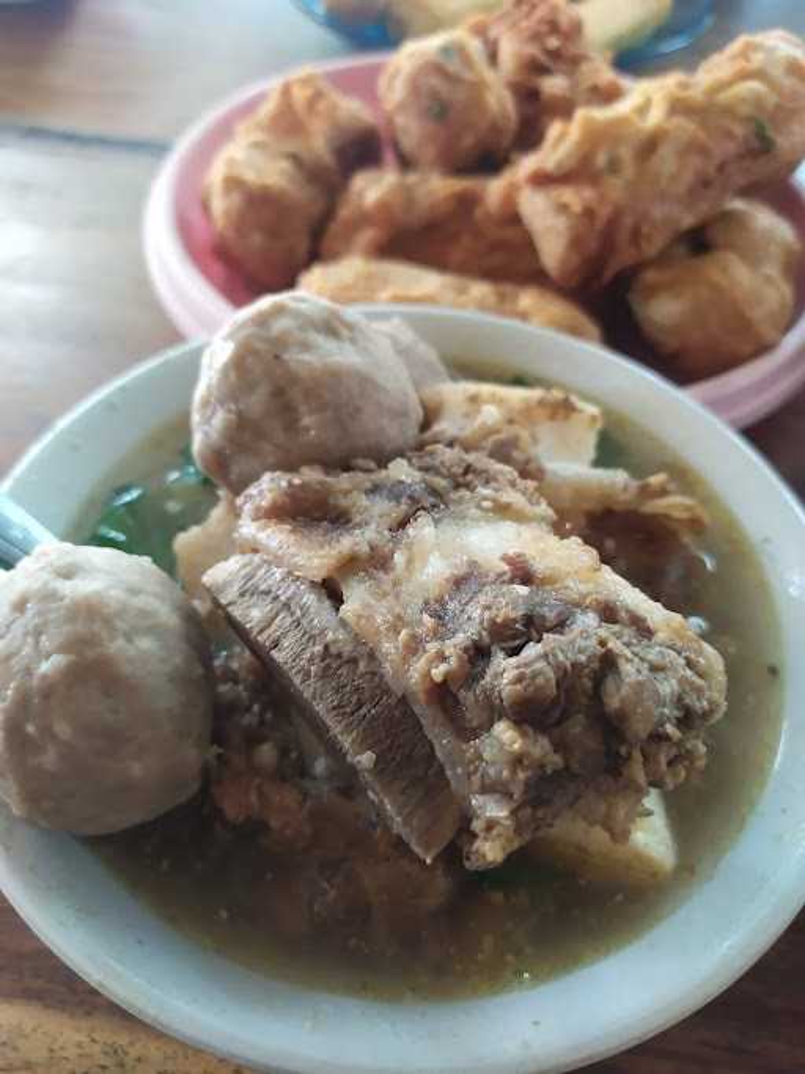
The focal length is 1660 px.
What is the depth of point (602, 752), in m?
0.26
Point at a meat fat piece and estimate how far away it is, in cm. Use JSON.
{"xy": [610, 854], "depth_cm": 29.2}
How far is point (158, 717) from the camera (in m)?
0.28
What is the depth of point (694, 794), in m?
0.30
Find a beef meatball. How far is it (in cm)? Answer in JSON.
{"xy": [301, 392], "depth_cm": 30.8}
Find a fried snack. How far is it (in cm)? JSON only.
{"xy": [442, 291], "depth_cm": 42.4}
